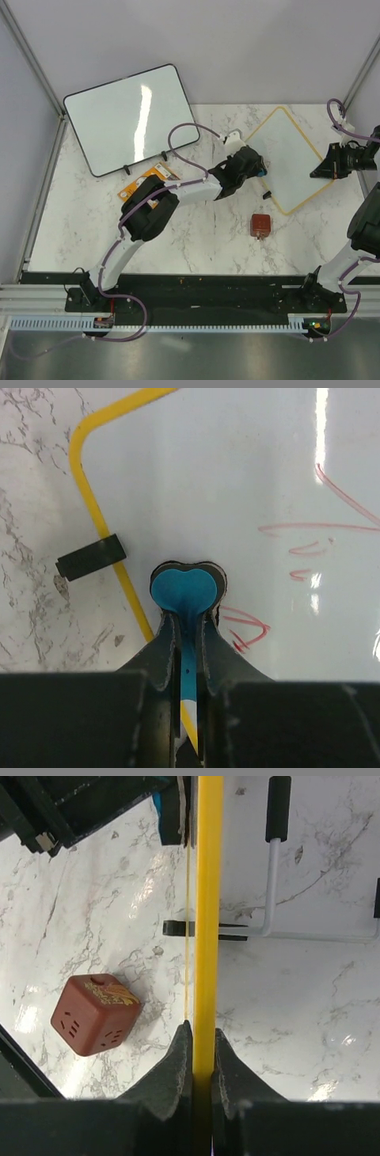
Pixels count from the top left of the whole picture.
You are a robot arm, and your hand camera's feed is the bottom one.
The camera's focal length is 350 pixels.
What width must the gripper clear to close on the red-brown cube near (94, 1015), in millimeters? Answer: I'd say 80 mm.
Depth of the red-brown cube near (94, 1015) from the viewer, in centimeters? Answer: Depth: 30.4 cm.
